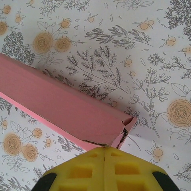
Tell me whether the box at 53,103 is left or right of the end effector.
left
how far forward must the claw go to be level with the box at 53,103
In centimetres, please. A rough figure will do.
4 cm
